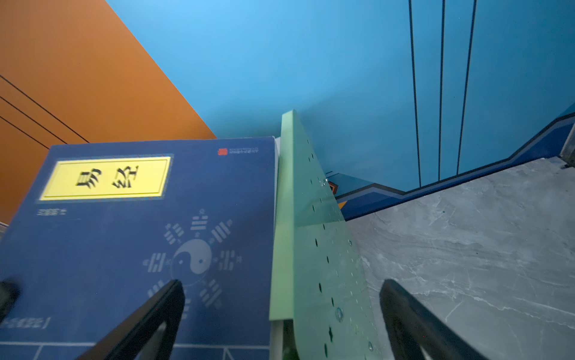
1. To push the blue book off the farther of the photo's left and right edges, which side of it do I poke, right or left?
Left.
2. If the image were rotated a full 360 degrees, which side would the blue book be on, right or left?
Left.
